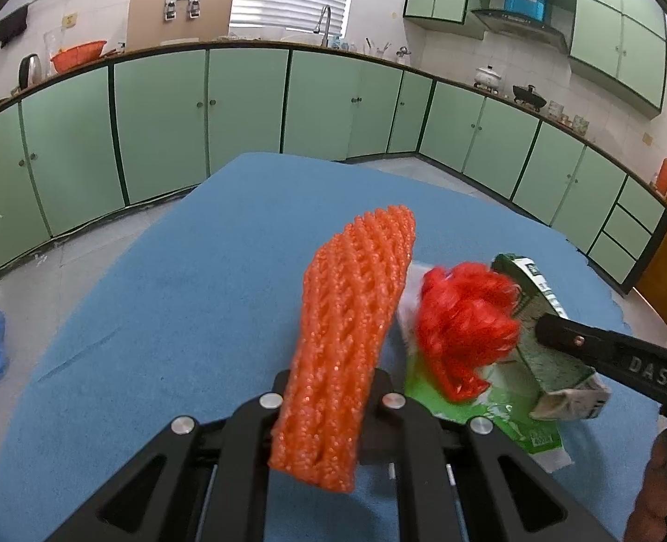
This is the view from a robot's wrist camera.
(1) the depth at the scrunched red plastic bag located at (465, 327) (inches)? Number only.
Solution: 5.1
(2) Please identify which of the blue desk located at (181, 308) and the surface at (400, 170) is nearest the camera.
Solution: blue desk located at (181, 308)
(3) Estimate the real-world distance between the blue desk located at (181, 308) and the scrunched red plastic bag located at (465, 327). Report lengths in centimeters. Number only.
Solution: 17.9
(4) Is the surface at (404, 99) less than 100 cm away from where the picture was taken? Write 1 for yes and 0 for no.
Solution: 0
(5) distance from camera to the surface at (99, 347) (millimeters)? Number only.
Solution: 142
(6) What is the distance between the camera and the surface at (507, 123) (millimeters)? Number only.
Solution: 1622
